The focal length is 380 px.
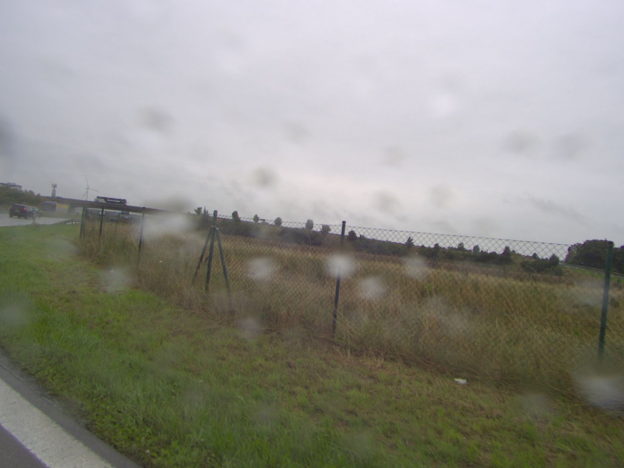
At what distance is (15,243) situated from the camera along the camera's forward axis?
1583cm

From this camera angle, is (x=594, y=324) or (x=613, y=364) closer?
(x=613, y=364)

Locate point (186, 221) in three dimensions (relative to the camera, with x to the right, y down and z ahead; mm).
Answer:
(-2426, -236, 7572)

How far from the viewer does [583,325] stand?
26.0 meters

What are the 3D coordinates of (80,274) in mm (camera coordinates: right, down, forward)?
(-5687, 967, 9660)

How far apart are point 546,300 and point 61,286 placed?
30.5m

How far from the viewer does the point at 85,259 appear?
497 inches

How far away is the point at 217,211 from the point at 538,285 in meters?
31.5

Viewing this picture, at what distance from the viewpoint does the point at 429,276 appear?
100ft

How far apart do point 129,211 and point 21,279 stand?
9.98 ft

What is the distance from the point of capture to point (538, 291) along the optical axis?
29.7 m

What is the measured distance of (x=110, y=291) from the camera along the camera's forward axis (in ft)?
26.1

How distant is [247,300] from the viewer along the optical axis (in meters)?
6.33

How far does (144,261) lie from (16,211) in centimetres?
4862

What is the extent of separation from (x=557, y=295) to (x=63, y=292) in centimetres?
3206

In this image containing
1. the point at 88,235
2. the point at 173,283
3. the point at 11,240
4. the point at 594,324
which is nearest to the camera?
the point at 173,283

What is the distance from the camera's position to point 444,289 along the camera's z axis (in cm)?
2890

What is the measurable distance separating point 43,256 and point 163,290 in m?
7.03

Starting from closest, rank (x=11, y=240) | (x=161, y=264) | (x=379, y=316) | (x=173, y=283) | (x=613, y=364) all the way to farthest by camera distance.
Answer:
(x=613, y=364) < (x=379, y=316) < (x=173, y=283) < (x=161, y=264) < (x=11, y=240)

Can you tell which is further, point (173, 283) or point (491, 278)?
point (491, 278)

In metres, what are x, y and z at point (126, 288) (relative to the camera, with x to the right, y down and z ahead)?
(-4.02, 1.15, 8.48)

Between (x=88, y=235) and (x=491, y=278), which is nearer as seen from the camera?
(x=88, y=235)

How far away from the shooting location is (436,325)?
17.8ft
